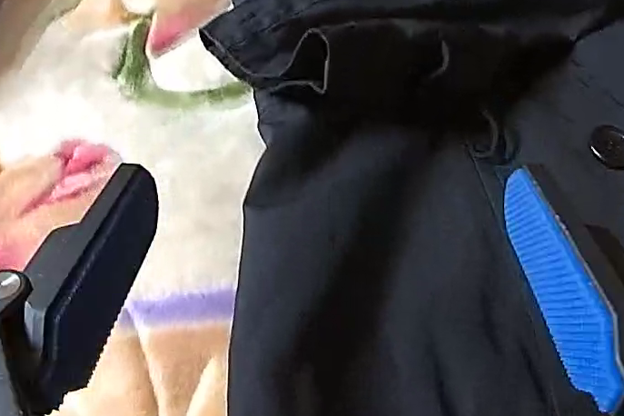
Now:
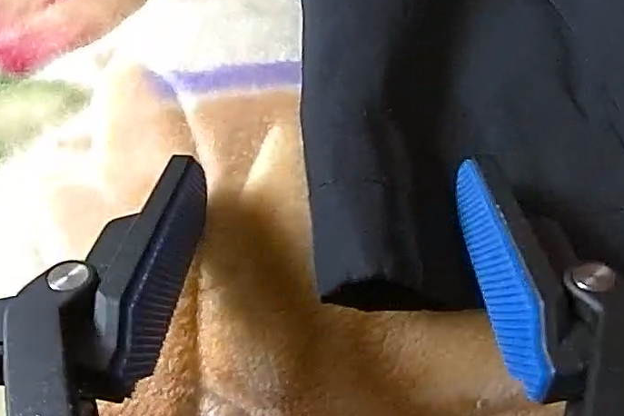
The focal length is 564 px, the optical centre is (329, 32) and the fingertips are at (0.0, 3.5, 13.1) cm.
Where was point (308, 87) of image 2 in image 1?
[236, 334]
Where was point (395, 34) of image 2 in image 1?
[325, 259]
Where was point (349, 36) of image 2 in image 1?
[281, 266]
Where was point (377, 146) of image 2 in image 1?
[284, 401]
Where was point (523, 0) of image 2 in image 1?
[461, 198]
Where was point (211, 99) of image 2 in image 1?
[160, 331]
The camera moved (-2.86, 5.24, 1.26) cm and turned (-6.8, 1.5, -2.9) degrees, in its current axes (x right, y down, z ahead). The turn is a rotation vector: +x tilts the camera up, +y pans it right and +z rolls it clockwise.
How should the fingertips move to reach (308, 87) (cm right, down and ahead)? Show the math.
In image 1: (236, 334)
Lens distortion: too large to triangulate
Depth ≈ 13.8 cm
Right of the camera = (x − centre x) × depth ÷ focal length = (308 − 329) × 13.8 ÷ 564 = -0.5 cm
Down from the camera = (y − centre y) × depth ÷ focal length = (87 − 32) × 13.8 ÷ 564 = 1.3 cm
From the fingertips = (right, down, depth) − fingertips = (-0.5, 1.3, 13.8) − (0.0, 3.5, 13.1) = (-0.5, -2.2, 0.7) cm
Between the fingers? no
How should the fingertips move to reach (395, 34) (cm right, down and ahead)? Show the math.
In image 1: (325, 259)
Lens distortion: too large to triangulate
Depth ≈ 15.7 cm
Right of the camera = (x − centre x) × depth ÷ focal length = (395 − 329) × 15.7 ÷ 564 = 1.8 cm
Down from the camera = (y − centre y) × depth ÷ focal length = (34 − 32) × 15.7 ÷ 564 = 0.1 cm
From the fingertips = (right, down, depth) − fingertips = (1.8, 0.1, 15.7) − (0.0, 3.5, 13.1) = (1.8, -3.4, 2.6) cm
Between the fingers? no
